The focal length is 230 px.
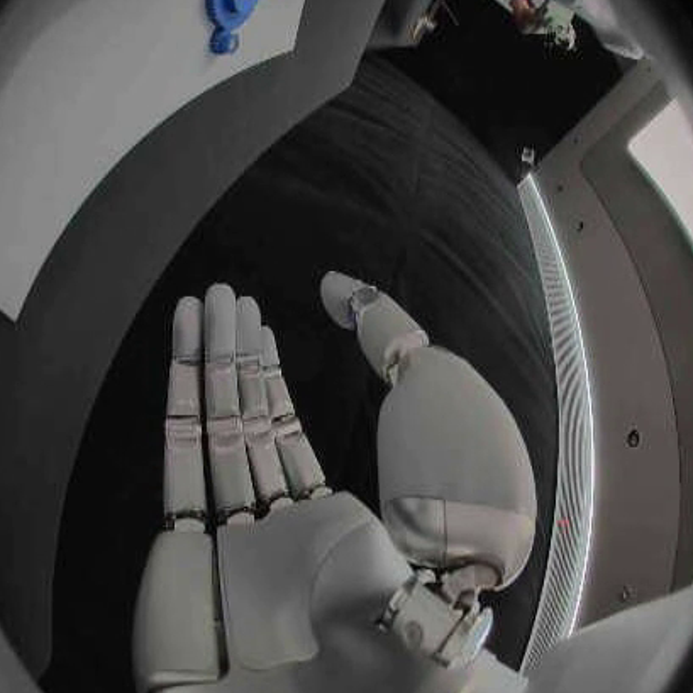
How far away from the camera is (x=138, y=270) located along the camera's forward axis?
0.176 meters

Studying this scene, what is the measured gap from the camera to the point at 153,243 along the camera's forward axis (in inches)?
7.28

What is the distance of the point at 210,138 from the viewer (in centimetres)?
19.4

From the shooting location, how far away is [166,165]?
154 millimetres

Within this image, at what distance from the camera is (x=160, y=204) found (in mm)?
170

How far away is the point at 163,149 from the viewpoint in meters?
0.139

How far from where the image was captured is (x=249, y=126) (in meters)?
0.253

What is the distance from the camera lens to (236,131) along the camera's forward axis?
231 millimetres

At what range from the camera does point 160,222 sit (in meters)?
0.182
